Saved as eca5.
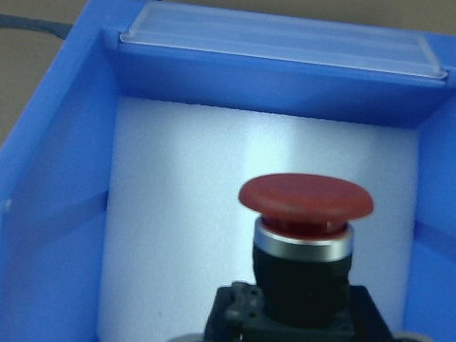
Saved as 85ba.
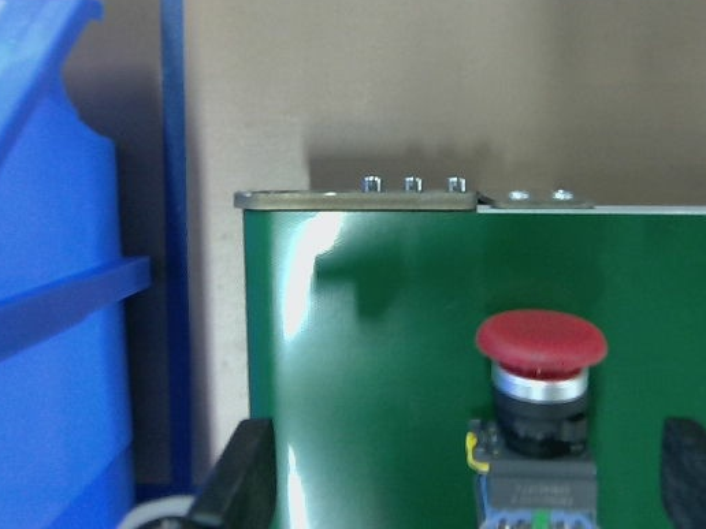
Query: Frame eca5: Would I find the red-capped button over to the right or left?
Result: right
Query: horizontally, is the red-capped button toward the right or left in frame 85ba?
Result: right
